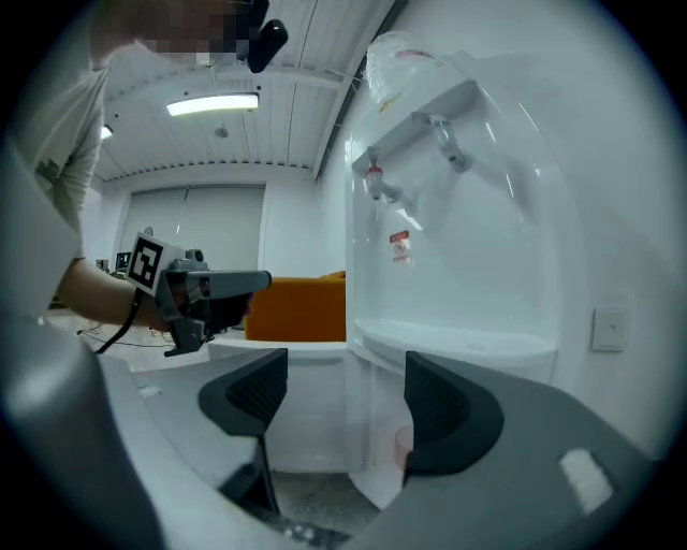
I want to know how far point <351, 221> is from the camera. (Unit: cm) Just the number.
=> 29
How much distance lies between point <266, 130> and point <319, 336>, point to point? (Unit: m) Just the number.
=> 3.14
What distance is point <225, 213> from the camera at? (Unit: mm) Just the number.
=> 2773
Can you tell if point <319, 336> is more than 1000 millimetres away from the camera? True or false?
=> False
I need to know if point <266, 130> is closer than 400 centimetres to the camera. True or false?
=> True
